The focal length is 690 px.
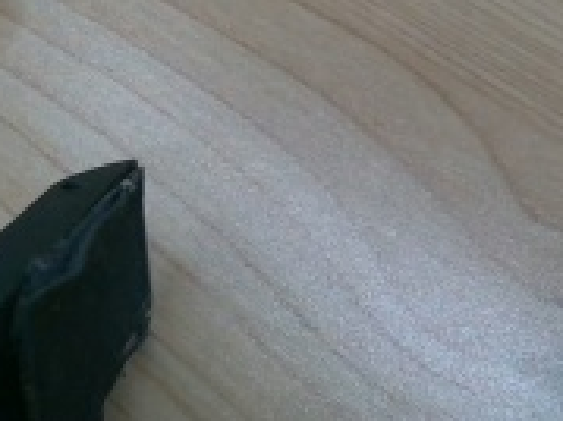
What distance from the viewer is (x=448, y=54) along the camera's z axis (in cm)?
11.8

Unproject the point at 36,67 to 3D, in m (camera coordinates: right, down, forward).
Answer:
(-0.043, -0.026, 0.125)

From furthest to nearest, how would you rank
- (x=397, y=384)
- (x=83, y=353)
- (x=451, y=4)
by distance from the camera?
(x=451, y=4) → (x=397, y=384) → (x=83, y=353)

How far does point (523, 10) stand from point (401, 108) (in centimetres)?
3.1

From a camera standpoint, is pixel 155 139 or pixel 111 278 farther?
pixel 155 139

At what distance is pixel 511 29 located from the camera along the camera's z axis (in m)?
0.12

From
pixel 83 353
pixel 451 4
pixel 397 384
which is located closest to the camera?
pixel 83 353

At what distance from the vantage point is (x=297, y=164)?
113mm

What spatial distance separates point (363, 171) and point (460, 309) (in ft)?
0.09

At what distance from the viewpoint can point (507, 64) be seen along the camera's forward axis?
116 mm

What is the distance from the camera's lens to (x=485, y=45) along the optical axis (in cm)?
11.8

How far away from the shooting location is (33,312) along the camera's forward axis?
65 mm

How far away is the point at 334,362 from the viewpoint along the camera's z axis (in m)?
0.10

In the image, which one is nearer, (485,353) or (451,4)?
(485,353)

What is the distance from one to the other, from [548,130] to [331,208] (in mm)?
39

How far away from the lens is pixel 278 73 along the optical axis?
0.12 meters

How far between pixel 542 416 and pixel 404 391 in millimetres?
20

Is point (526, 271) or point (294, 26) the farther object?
point (294, 26)

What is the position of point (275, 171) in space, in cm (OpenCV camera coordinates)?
(-0.1, -0.7, 11.3)

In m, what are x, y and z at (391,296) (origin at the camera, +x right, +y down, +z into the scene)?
(0.017, 0.013, 0.103)

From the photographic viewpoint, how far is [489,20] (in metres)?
0.12
